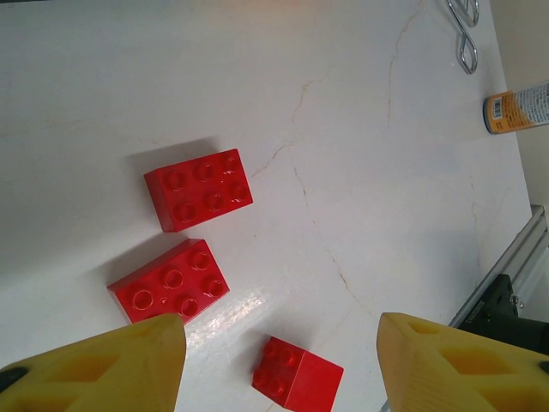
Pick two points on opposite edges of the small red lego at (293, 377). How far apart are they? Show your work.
Physical span: about 5.0 cm
Edge pixels: (258, 364), (336, 395)
Span in the image = sqrt((336 - 258)^2 + (395 - 364)^2) = 84 px
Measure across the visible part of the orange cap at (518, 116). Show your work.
Physical span: about 4.9 cm
Edge pixels: (513, 91), (522, 130)
Span in the image = sqrt((522 - 513)^2 + (130 - 91)^2) = 40 px
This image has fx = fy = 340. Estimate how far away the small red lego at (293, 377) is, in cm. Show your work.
Depth = focal length * physical span / span in the image = 340 * 5.0 / 84 = 20.2 cm
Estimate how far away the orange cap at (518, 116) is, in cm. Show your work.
Depth = focal length * physical span / span in the image = 340 * 4.9 / 40 = 41.7 cm
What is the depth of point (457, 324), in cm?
36.2
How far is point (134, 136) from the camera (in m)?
0.17
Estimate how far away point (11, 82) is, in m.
0.14
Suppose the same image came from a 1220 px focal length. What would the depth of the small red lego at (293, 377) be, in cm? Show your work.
Depth = focal length * physical span / span in the image = 1220 * 5.0 / 84 = 72.6 cm
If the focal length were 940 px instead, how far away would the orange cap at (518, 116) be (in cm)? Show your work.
Depth = focal length * physical span / span in the image = 940 * 4.9 / 40 = 115.2 cm
